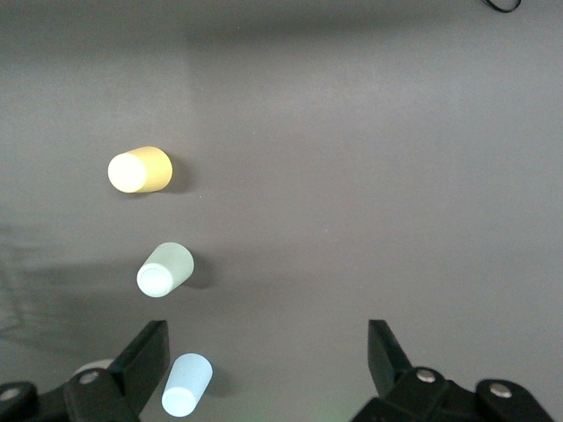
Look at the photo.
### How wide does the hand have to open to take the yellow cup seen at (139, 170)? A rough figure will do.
About 99 millimetres across.

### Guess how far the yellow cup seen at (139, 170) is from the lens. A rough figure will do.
It's roughly 490 millimetres from the lens.

